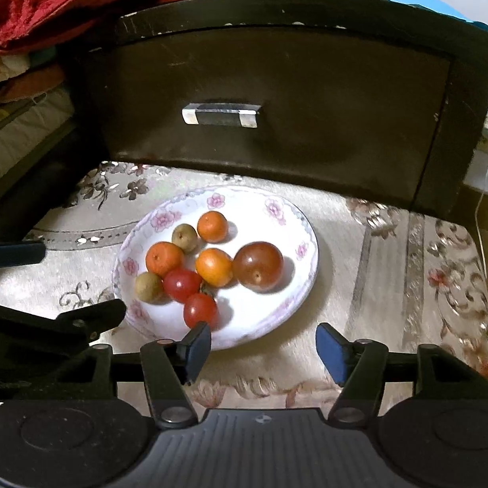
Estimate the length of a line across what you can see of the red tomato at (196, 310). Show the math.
Physical span ≈ 2.6 cm
Edges: (183, 310), (218, 310)
Apparent span = 218 - 183 = 35 px
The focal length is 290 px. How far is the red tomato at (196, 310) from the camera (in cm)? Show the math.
Distance from the camera = focal length * physical span / apparent span = 290 * 2.6 / 35 = 21.5 cm
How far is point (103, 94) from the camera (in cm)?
32.0
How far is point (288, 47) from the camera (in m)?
0.222
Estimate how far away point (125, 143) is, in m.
0.379
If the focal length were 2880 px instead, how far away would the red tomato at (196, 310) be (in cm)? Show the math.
Distance from the camera = focal length * physical span / apparent span = 2880 * 2.6 / 35 = 213.9 cm
